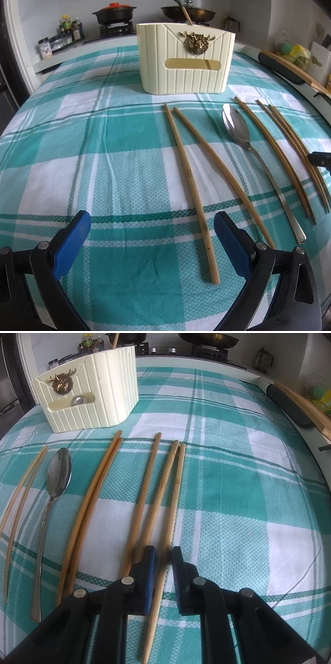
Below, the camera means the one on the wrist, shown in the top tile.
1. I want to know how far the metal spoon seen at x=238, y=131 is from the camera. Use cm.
18.6 centimetres
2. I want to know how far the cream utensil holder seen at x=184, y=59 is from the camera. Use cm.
20.4 centimetres
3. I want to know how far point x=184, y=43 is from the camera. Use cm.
18.1 centimetres
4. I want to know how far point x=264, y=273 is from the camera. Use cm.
4.8 centimetres
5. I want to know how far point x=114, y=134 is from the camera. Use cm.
19.1 centimetres
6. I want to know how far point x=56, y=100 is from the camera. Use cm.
25.8 centimetres
